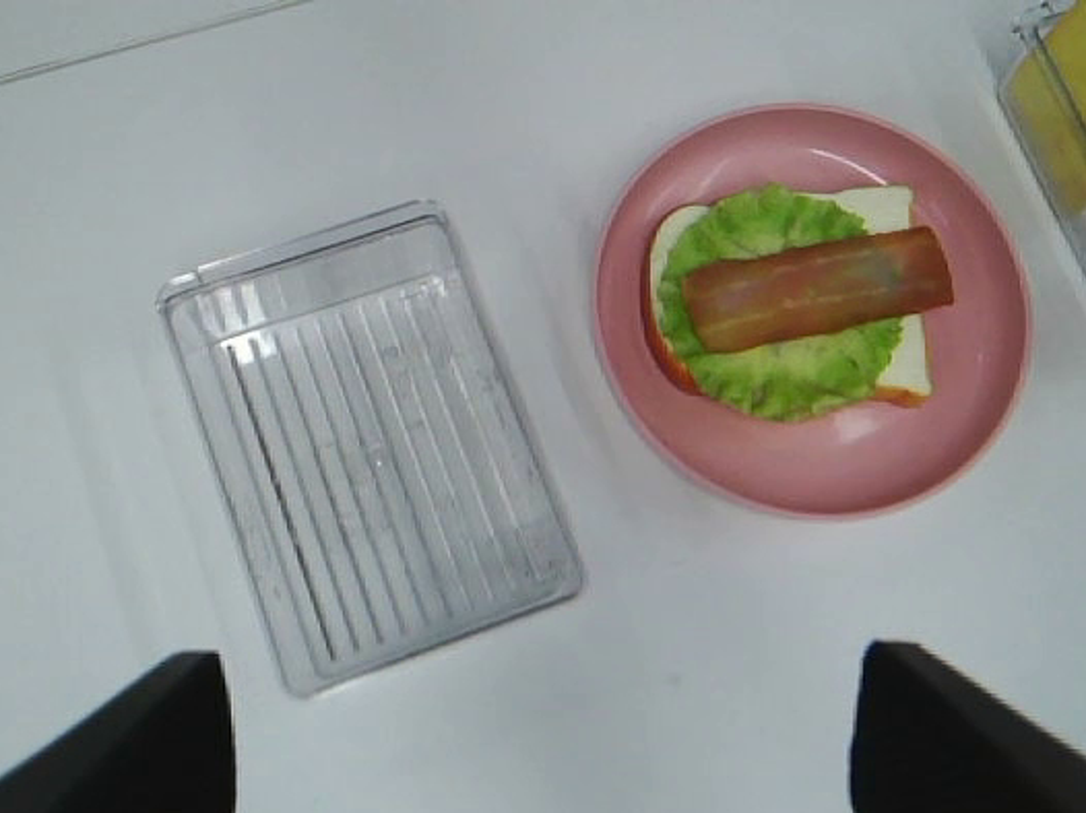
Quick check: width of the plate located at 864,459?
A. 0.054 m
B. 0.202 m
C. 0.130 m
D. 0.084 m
B.
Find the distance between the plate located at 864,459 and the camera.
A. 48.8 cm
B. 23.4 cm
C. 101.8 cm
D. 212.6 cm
A.
